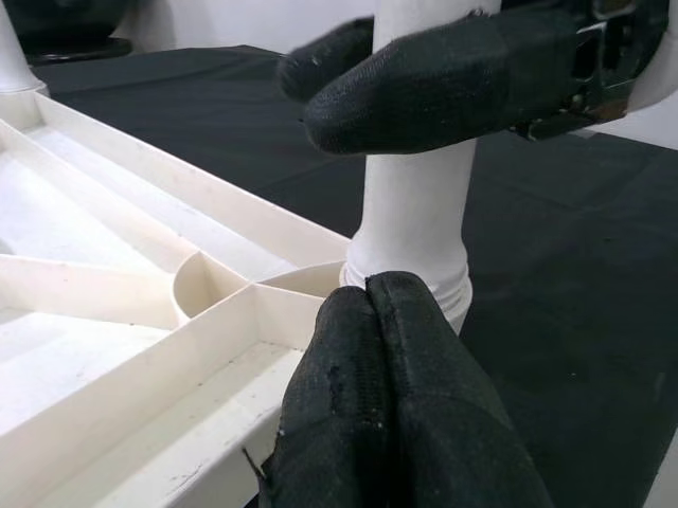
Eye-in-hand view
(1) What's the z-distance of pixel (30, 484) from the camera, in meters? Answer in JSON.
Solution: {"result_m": 0.115}
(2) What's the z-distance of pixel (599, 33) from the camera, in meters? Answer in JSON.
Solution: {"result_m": 0.099}
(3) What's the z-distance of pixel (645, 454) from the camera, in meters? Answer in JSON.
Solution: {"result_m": 0.154}
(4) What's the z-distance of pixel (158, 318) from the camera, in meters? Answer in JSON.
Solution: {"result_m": 0.186}
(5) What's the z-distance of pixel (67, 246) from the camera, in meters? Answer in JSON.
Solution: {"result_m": 0.232}
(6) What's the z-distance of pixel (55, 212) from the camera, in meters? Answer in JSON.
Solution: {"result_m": 0.263}
